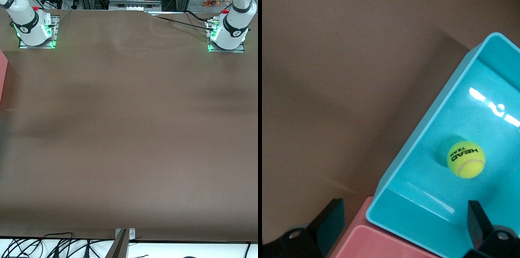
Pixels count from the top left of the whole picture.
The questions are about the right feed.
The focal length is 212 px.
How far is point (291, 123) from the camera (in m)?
0.360
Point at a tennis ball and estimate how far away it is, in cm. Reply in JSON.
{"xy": [466, 158], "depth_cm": 34.5}
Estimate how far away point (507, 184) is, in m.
0.427
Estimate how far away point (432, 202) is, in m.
0.427
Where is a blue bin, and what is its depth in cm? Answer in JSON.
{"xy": [425, 124], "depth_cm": 29.6}
